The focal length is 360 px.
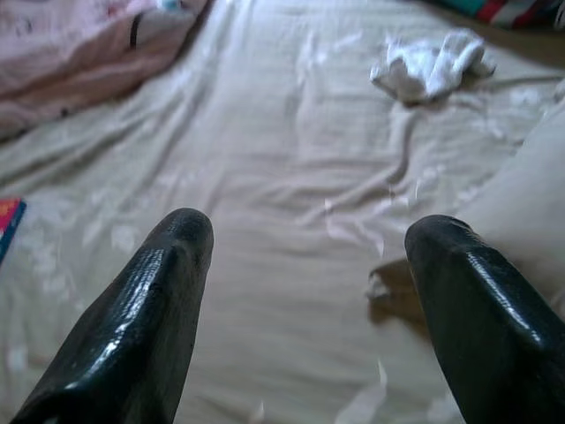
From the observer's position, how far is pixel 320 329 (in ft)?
1.119

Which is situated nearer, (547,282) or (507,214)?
(547,282)

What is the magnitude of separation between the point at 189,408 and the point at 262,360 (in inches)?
2.89

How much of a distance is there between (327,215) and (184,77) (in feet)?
1.226

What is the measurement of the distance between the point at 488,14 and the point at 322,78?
33.0cm

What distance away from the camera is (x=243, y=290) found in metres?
0.371

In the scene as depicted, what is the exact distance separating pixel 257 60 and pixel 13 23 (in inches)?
19.96

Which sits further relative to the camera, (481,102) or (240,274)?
(481,102)

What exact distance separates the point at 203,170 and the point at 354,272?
0.808 feet

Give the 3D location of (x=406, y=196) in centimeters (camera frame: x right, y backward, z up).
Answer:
(15.1, -44.5, 1.8)

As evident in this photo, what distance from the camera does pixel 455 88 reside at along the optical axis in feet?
1.870

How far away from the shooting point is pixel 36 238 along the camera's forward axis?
0.432 meters

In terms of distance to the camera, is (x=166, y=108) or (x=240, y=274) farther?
(x=166, y=108)

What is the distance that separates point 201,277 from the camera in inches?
3.71

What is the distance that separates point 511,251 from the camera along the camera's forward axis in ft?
0.915

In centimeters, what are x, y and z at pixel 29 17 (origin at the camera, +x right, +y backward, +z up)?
(-52.1, -72.1, 39.3)

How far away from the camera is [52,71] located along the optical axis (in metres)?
0.565

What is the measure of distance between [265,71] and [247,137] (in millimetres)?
166

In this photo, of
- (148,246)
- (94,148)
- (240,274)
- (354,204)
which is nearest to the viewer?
(148,246)

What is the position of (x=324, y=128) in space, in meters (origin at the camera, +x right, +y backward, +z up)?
(0.057, -0.530, 0.122)

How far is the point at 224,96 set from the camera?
58.4cm

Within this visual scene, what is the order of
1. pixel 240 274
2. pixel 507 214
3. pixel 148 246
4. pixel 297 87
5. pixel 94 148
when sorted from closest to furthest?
pixel 148 246, pixel 507 214, pixel 240 274, pixel 94 148, pixel 297 87

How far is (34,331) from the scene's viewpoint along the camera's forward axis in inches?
14.17
